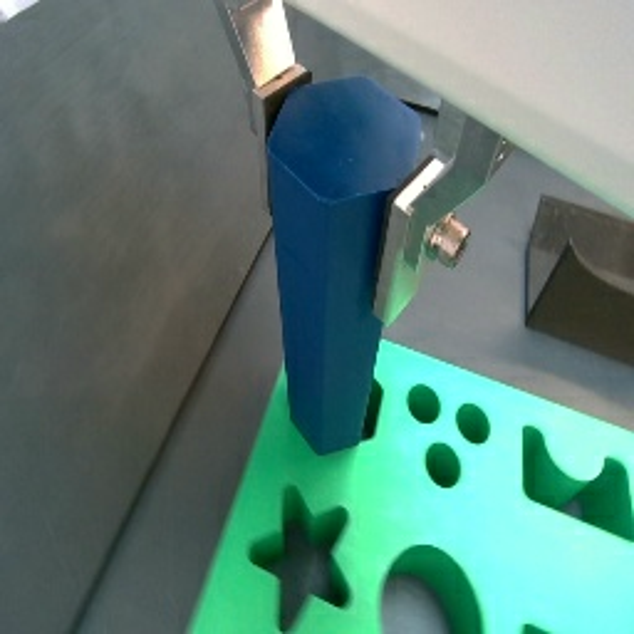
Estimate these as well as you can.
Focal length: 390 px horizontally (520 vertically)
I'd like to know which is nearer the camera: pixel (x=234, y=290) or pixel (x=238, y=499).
Pixel (x=238, y=499)

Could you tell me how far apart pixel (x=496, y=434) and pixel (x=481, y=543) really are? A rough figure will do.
5 cm

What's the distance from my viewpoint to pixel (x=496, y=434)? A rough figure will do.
24 cm

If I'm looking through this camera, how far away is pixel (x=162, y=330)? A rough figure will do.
29 cm

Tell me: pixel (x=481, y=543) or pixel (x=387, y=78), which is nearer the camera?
Pixel (x=481, y=543)

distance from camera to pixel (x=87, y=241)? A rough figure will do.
26 cm

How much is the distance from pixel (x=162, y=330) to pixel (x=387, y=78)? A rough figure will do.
42 cm

